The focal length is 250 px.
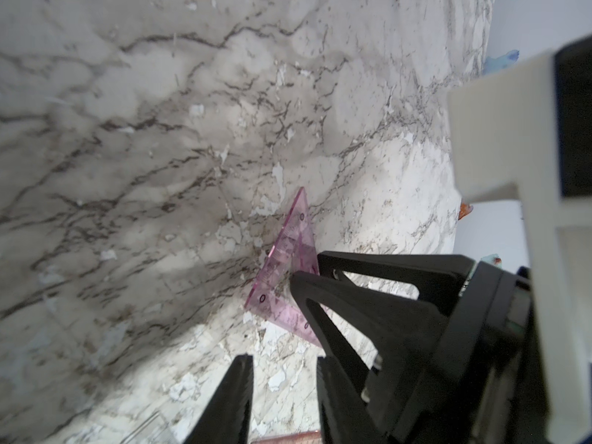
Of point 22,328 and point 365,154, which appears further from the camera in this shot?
point 365,154

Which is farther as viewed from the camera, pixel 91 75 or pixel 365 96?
pixel 365 96

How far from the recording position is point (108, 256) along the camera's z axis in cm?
7.7

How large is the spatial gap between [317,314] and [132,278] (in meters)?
0.090

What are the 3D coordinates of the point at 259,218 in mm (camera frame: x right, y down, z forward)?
(-18, -1, 123)

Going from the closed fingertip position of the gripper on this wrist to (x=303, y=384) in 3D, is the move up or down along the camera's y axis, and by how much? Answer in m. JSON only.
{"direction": "down", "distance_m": 0.059}

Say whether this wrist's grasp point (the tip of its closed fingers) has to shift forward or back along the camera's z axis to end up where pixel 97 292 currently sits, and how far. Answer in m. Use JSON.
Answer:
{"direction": "back", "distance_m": 0.018}

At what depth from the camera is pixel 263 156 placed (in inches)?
4.66

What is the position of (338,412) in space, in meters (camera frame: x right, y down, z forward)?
(0.011, 0.048, 0.066)

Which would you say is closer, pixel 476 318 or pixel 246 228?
pixel 476 318

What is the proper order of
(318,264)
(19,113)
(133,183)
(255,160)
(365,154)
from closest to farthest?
(19,113), (133,183), (255,160), (318,264), (365,154)

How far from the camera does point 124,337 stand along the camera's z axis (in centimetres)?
8.5

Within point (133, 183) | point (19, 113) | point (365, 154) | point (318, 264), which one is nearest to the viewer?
point (19, 113)

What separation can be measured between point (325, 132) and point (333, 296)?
89 mm

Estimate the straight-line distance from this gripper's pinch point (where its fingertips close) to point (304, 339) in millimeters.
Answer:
82

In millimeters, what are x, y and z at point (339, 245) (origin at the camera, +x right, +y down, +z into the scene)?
(32, 16, 186)

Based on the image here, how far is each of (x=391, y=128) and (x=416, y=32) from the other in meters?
0.080

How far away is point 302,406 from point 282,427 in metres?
0.021

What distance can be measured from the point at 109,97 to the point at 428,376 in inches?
4.81

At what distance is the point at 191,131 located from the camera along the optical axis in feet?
0.297

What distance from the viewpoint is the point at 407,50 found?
213 mm

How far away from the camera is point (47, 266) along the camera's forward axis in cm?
6.7

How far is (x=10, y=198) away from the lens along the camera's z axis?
0.059 m

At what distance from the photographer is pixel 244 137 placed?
10.9 cm

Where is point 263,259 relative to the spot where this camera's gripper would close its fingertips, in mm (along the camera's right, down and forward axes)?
(-12, -33, 36)

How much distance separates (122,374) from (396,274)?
0.127 metres

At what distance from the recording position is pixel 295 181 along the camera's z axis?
137 mm
